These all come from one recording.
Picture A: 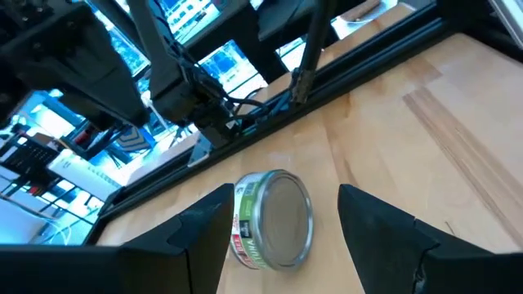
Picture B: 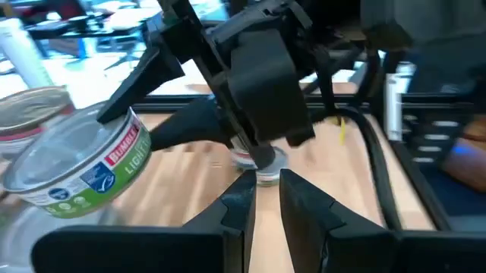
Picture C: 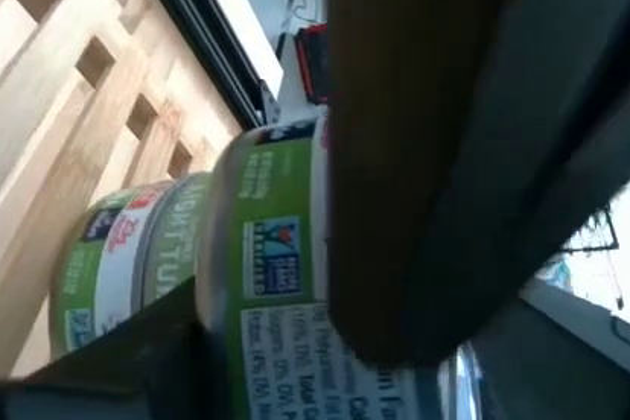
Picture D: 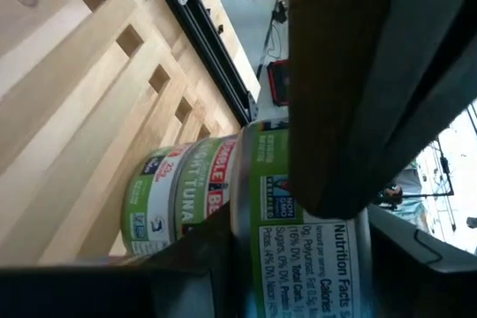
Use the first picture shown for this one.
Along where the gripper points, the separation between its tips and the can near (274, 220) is 80 millimeters.
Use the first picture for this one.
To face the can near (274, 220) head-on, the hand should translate 2 millimeters to the left and 68 millimeters down.
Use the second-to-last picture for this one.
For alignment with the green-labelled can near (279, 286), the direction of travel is left.
